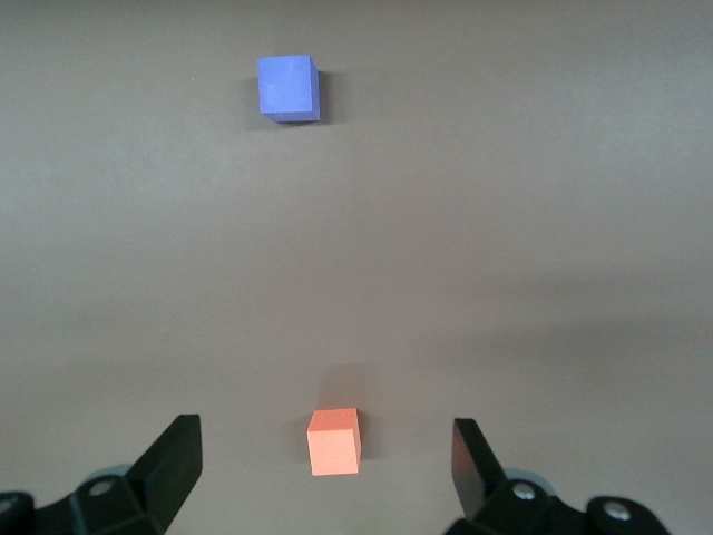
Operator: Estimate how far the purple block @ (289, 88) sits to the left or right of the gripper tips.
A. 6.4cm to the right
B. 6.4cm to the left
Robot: B
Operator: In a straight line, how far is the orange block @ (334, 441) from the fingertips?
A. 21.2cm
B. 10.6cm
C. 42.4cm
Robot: C
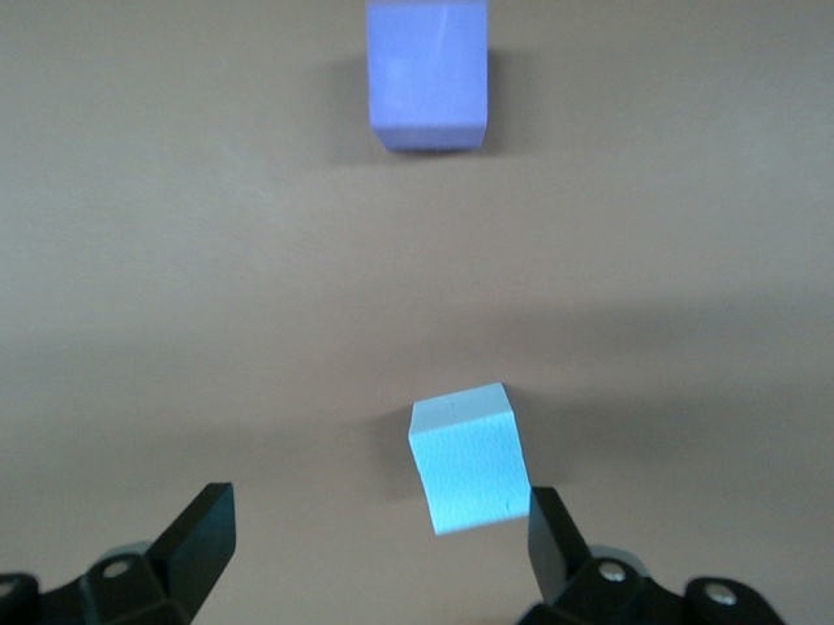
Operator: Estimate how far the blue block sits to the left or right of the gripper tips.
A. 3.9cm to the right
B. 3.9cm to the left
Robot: A
